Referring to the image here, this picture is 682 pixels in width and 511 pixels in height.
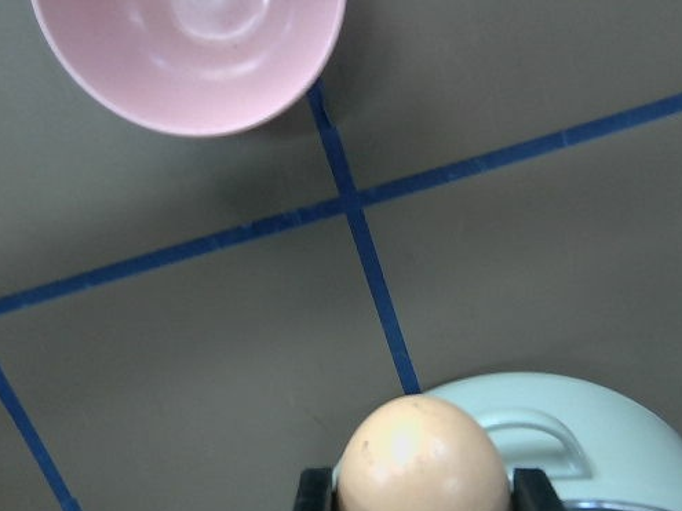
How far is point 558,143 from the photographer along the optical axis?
33.7 cm

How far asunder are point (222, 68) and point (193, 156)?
0.165 ft

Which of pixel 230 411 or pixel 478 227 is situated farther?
pixel 230 411

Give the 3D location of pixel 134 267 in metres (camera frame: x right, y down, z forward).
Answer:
(-0.117, 0.007, 0.368)

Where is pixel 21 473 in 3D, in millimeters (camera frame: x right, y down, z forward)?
(-202, 138, 410)

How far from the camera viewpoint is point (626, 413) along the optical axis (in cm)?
34.1

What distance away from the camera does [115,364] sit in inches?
15.19

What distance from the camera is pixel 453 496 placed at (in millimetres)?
130

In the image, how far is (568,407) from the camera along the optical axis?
339mm

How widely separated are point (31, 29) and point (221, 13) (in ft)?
0.32

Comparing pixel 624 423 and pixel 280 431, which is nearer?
pixel 624 423

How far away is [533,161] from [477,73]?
0.06 metres

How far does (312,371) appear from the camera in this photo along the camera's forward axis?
38.2 cm

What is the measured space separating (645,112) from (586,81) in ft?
0.12

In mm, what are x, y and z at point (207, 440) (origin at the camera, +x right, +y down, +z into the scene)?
(-83, 115, 398)

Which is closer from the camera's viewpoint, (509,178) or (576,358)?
(509,178)

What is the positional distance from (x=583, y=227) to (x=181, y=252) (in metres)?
0.23

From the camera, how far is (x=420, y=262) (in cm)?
36.0

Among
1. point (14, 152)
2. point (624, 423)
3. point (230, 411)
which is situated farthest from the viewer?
point (230, 411)

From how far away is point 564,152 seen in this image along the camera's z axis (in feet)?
1.11

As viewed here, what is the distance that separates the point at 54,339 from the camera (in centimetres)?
38.3

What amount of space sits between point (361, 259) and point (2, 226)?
0.20m

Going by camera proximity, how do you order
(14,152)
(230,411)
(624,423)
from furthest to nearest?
(230,411), (14,152), (624,423)
